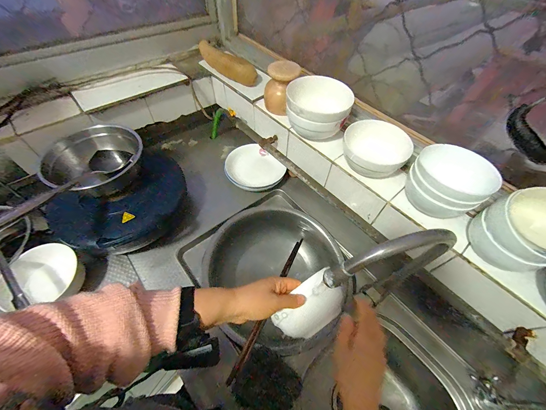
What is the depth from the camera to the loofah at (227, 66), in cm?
74.3
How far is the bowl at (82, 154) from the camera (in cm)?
58.1
